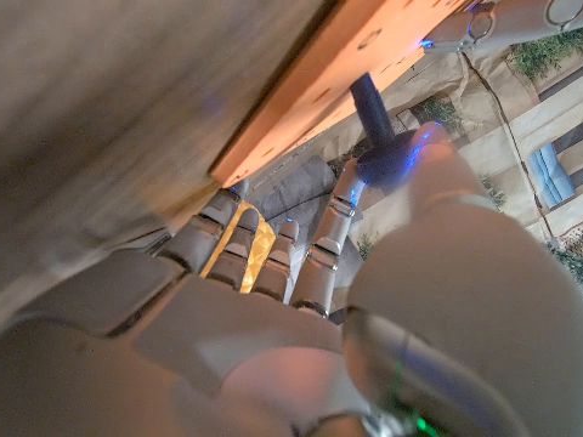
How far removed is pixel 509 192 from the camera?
59.1 cm

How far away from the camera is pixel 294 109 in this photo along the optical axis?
0.10 m

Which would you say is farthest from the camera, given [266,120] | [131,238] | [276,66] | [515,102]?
[515,102]

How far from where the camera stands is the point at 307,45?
0.280 ft

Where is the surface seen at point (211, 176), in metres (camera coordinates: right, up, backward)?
(-0.043, 0.021, -0.144)

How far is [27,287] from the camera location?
0.10 meters

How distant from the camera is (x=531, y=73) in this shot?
572mm

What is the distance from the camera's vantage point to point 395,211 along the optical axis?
0.58 m

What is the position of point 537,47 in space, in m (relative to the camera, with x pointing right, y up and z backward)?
(0.498, 0.319, -0.573)

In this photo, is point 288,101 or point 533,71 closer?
point 288,101

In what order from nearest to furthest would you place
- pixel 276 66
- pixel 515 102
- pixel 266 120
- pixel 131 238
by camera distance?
pixel 276 66 < pixel 266 120 < pixel 131 238 < pixel 515 102

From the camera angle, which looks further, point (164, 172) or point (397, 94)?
point (397, 94)

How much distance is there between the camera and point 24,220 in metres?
0.06

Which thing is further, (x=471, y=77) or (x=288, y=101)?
(x=471, y=77)

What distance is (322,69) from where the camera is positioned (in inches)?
3.47

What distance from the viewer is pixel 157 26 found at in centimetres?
4.3

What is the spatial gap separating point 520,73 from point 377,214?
38.8 cm

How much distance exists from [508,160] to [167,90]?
28.29 inches

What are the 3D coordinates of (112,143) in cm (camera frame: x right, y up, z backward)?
(-4.1, 1.6, -6.0)

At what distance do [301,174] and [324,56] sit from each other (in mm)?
515

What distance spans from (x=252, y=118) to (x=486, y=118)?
0.65m

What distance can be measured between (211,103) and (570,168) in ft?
2.63
